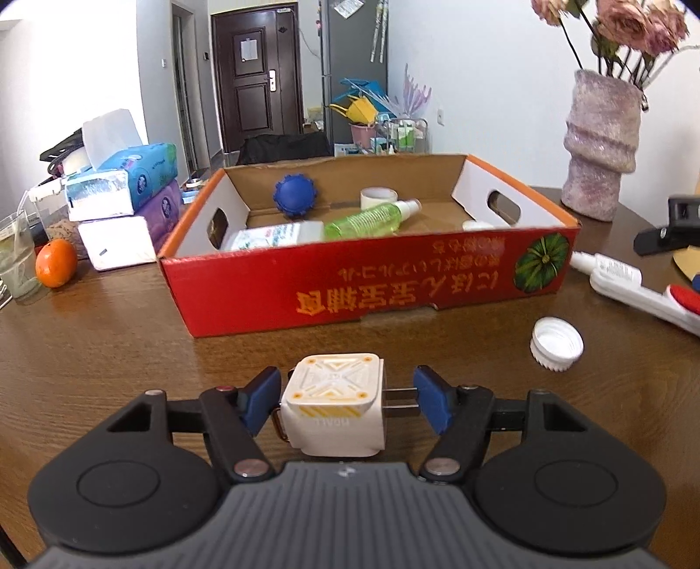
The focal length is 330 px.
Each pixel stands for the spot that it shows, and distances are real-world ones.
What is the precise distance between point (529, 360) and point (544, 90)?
1.006 meters

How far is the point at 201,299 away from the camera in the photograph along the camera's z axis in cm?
20.8

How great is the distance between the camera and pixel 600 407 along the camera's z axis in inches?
6.43

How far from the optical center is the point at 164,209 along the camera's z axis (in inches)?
13.85

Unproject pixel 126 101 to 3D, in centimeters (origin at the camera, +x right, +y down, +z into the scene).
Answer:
(-169.9, -145.6, 175.1)

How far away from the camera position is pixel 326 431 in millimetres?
118

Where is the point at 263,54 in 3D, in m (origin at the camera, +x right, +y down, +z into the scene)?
(-1.133, -3.144, 3.388)

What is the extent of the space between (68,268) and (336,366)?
1.253 ft

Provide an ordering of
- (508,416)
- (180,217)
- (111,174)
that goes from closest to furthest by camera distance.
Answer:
(508,416) → (111,174) → (180,217)

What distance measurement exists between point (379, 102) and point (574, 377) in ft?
7.626

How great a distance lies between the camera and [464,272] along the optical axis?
0.230 m

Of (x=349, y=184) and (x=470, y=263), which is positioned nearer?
(x=470, y=263)

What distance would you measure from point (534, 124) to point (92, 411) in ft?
4.047

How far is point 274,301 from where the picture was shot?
0.716 feet

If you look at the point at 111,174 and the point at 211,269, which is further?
the point at 111,174

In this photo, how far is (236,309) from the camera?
0.714 feet

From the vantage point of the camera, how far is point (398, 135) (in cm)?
168.6

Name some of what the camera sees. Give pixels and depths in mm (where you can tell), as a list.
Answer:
- tape roll [378, 197]
- red cardboard box [372, 280]: 220 mm
- loose white bottle cap [557, 344]: 195 mm
- white plug adapter [334, 404]: 113 mm
- blue cap [294, 196]: 370 mm
- green spray bottle [372, 219]: 320 mm
